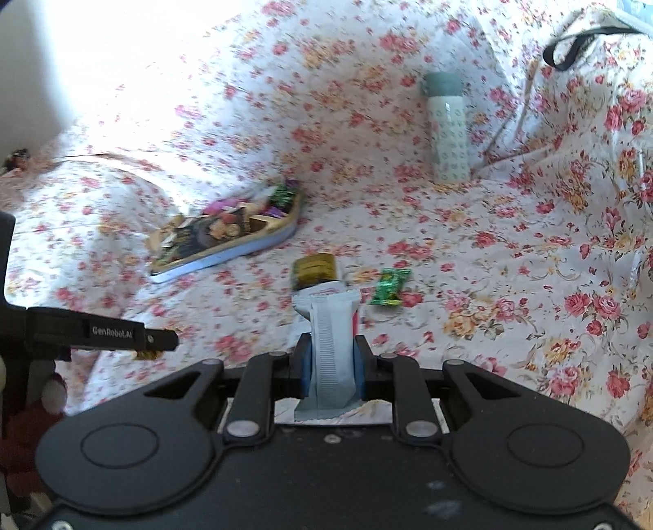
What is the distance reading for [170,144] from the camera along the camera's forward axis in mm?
500

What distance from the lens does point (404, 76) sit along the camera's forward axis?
1.372 ft

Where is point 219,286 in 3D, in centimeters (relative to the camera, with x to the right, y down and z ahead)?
(-17.0, 2.7, 42.9)

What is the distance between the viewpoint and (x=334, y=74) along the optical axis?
1.324ft

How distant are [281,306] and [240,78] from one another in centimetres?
37.4

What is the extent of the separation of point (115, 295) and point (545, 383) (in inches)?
25.98

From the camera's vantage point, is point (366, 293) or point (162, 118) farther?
point (162, 118)

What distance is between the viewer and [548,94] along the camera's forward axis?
29.0 cm

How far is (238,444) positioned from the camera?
0.050 meters

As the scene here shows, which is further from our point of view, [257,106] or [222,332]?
[257,106]

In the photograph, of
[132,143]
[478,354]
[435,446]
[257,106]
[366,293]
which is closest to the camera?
[435,446]

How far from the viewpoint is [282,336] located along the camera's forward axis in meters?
0.314

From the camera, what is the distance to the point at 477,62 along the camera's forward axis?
352 mm

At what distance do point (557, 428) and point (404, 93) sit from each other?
531 millimetres

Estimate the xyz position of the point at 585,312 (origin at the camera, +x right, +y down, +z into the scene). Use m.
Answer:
(0.223, 0.040, 0.201)

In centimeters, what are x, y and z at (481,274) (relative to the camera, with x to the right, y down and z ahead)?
(15.1, 0.6, 29.0)

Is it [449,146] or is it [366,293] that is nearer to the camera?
[366,293]

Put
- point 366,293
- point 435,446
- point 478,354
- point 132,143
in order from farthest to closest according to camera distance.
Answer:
1. point 132,143
2. point 366,293
3. point 478,354
4. point 435,446

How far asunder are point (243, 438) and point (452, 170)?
0.486 m

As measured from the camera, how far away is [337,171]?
1.904 feet

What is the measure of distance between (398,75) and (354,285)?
0.349 metres

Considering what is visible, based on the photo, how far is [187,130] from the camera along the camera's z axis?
0.474 meters

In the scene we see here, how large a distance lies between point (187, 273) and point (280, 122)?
31.0 centimetres
